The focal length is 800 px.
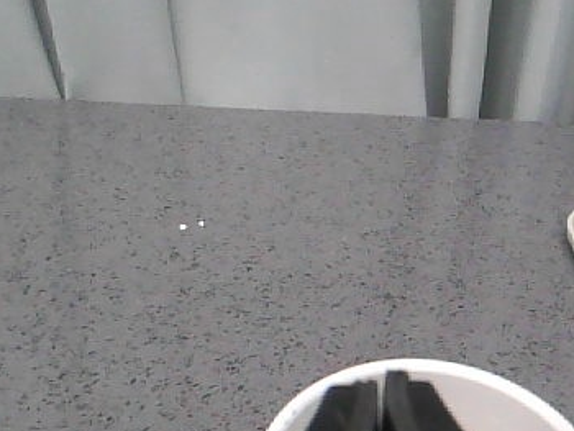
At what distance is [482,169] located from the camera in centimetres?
55.6

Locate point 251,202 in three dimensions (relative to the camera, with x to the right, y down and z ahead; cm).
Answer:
(-2.2, -0.8, 51.2)

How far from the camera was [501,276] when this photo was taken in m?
0.44

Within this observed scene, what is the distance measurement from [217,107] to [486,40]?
21.6 centimetres

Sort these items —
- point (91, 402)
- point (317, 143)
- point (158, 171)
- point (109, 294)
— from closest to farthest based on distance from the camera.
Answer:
point (91, 402) → point (109, 294) → point (158, 171) → point (317, 143)

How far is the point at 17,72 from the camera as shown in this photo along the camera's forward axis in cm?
63.3

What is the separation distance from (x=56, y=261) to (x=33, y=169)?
11.3 centimetres

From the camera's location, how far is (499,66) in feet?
2.10

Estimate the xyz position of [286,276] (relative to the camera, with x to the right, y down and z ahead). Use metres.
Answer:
(0.000, 0.033, 0.441)

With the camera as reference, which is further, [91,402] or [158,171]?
[158,171]

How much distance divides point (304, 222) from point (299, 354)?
125 millimetres

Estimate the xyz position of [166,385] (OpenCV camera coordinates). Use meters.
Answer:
(-0.053, 0.076, 0.365)

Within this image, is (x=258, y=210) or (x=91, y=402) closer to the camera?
(x=91, y=402)

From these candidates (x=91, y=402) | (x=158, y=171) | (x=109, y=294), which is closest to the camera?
(x=91, y=402)

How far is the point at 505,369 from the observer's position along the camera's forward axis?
0.37 meters

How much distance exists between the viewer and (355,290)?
429mm

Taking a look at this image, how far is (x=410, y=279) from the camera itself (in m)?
0.44

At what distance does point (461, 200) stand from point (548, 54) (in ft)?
0.59

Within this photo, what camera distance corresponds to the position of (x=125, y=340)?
0.39m

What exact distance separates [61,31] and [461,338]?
1.258 ft

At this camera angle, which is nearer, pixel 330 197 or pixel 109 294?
pixel 109 294

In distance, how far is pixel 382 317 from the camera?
0.41 metres
